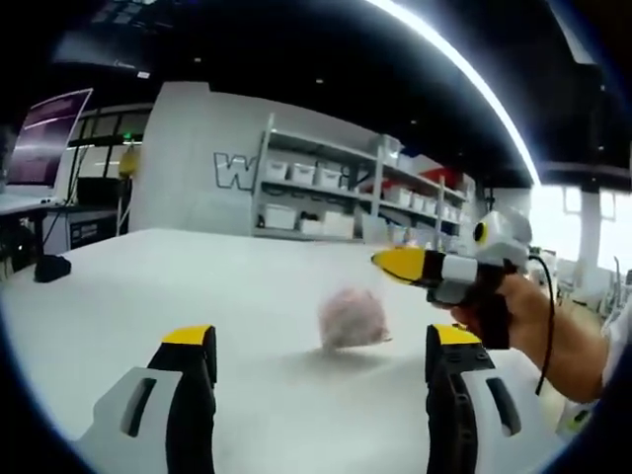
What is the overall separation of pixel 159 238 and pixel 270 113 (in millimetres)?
2718

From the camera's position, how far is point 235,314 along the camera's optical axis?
0.258 m

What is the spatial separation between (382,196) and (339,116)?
155.4cm

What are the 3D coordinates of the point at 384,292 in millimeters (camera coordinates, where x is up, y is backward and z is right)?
(-125, -446, 146)

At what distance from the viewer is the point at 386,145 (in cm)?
294.6

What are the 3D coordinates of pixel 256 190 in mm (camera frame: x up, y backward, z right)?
(502, -2132, -679)

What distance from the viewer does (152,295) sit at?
0.769ft

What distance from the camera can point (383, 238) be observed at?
205.2cm

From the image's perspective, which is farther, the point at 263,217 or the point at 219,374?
the point at 263,217

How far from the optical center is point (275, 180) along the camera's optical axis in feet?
7.441

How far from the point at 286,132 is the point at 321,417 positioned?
251.7cm

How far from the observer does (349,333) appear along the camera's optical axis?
19.1cm

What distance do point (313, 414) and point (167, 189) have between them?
2.888 metres

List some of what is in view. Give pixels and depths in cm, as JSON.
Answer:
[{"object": "smooth white desk", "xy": [178, 286], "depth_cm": 29.4}]

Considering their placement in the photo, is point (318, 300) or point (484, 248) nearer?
point (484, 248)

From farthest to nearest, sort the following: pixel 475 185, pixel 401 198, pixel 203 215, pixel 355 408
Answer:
pixel 475 185, pixel 401 198, pixel 203 215, pixel 355 408

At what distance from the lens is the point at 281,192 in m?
2.853

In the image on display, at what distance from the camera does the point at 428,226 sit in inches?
139.14
